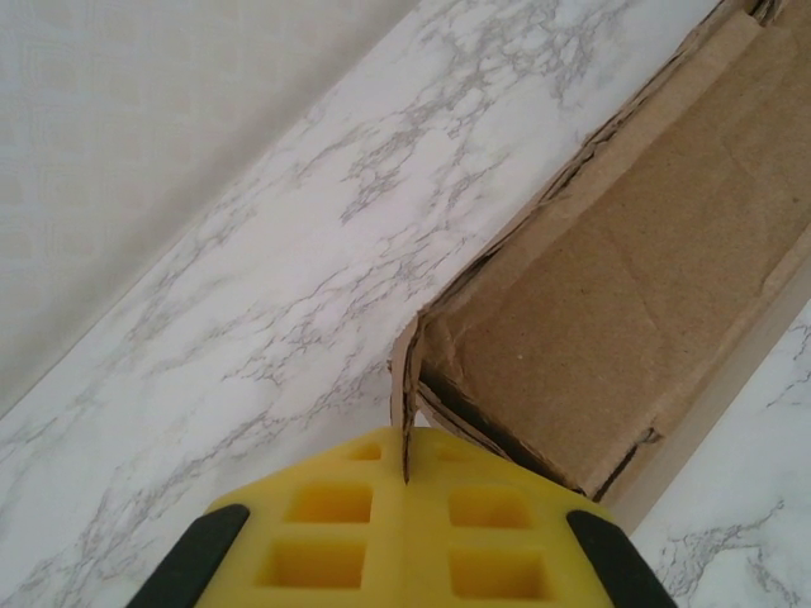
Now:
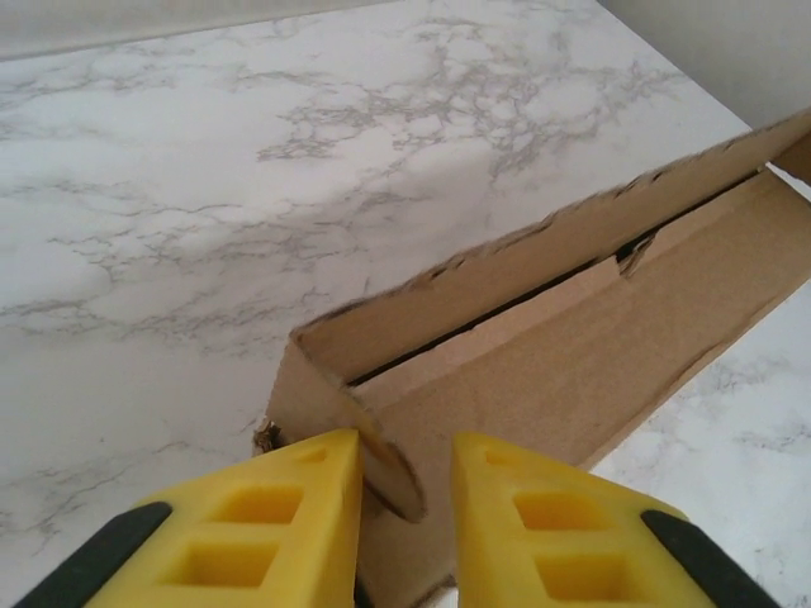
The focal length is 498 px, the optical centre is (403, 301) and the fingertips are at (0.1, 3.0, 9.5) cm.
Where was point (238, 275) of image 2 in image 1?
[373, 323]
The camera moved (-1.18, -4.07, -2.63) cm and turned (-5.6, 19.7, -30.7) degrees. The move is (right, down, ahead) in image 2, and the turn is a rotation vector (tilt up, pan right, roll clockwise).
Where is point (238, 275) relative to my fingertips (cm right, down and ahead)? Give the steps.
In image 1: (373, 323)
Lens distortion: small
Without the rotation = (373, 323) rotated by (5.6, -19.7, 30.7) degrees = (204, 208)
Parallax in y = 208 - 275 = -67 px
Pixels from centre = 208 - 301 = -93 px
Depth = (focal length · move down - pixels from centre · move ahead) / parallax = (498 · (-4.07) - (-93) · (-2.63)) / (-67) = (-2026.86 - 244.59) / (-67) = -2271.45 / (-67) = 33.9 cm
Right of the camera = (x - centre x) · depth / focal length = (238 - 403) · 33.9 / 498 = -11.2 cm
Down from the camera = (y - centre y) · depth / focal length = (275 - 301) · 33.9 / 498 = -1.8 cm
Offset = (right, down, depth) - fingertips = (-11.2, -1.8, 33.9) - (0.1, 3.0, 9.5) = (-11.3, -4.8, 24.4) cm
Between the fingers? no
